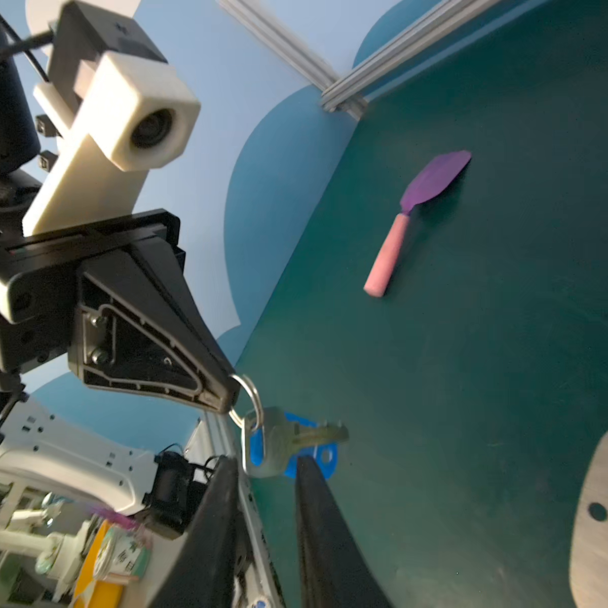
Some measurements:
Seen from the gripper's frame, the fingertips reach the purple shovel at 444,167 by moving 23.3 cm right, 1.0 cm up and 37.8 cm forward.
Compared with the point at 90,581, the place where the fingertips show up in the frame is higher.
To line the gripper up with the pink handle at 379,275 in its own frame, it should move 15.2 cm right and 10.3 cm down.
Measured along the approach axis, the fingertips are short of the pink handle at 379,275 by 32.1 cm.
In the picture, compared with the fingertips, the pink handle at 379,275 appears higher.
